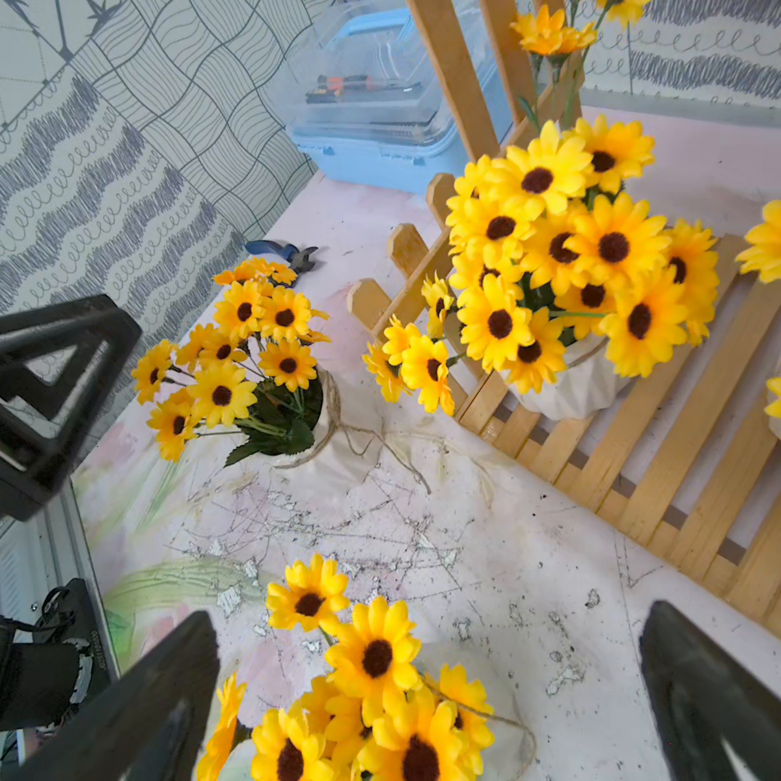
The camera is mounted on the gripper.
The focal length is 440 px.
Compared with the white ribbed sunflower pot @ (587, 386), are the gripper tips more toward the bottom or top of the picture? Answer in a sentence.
The gripper tips are closer to the bottom edge than the white ribbed sunflower pot @ (587, 386).
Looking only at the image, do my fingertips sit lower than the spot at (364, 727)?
No.
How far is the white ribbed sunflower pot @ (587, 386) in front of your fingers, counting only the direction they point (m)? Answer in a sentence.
The axial distance from the jaws to the white ribbed sunflower pot @ (587, 386) is 0.175 m.
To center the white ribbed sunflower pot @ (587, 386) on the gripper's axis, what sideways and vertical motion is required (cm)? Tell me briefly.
It's 9.8 cm right and 3.3 cm down.
